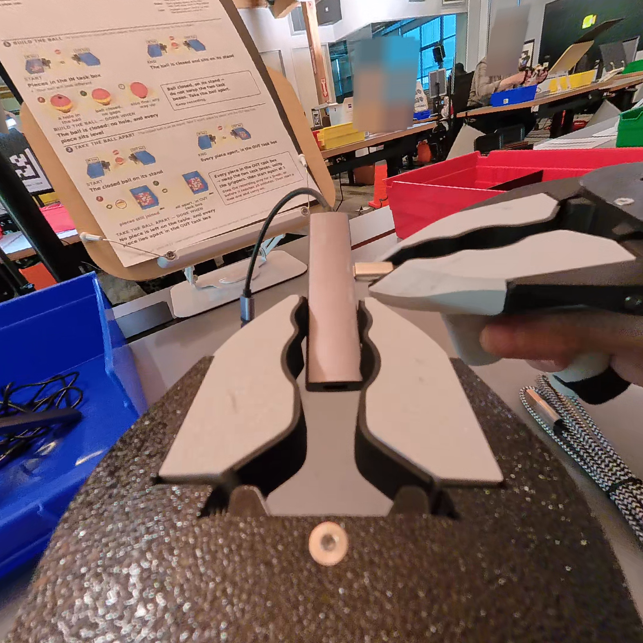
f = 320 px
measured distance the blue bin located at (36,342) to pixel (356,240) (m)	0.508
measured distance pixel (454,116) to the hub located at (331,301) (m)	3.990
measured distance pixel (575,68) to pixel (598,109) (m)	0.639
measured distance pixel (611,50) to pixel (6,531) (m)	5.562
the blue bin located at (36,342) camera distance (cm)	39.0
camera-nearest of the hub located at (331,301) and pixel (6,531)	hub located at (331,301)
